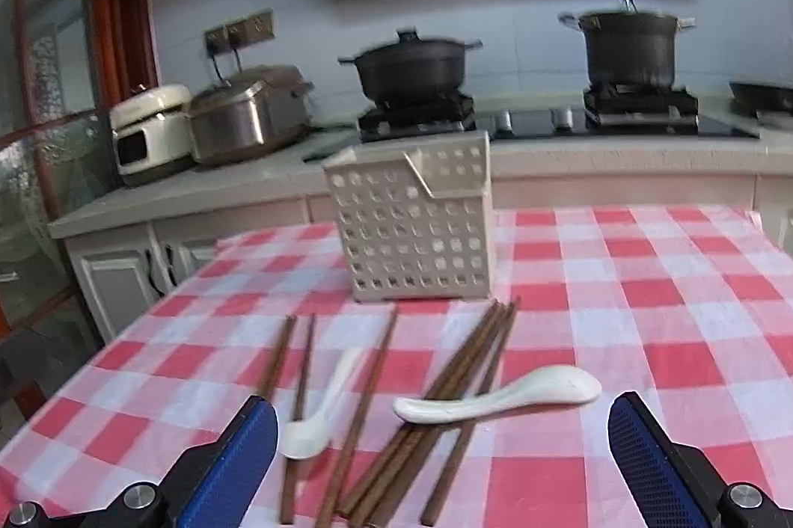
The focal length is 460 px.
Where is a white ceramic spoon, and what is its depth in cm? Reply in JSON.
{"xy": [550, 385], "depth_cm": 29.9}
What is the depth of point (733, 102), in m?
1.042
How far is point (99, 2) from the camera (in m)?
1.002
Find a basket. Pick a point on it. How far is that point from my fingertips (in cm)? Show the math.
Where the fingertips would meet: pixel (447, 407), depth: about 12.9 cm
Basket: pixel (413, 206), depth: about 41.4 cm
Forward = object depth - fingertip depth = 41.4 - 12.9 = 28.5 cm
Right of the fingertips: about -2.9 cm
Down from the fingertips: about -10.4 cm
Straight-line distance = sqrt(forward^2 + right^2 + down^2) = sqrt(28.5^2 + (-2.9)^2 + (-10.4)^2) = 30.5 cm
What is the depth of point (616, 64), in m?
0.774
